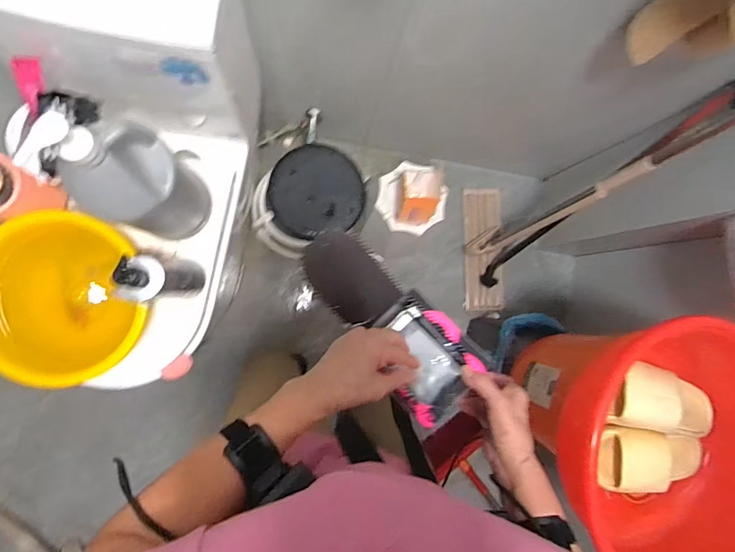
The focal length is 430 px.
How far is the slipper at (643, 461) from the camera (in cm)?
71.0
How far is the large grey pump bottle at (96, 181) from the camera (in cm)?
65.5
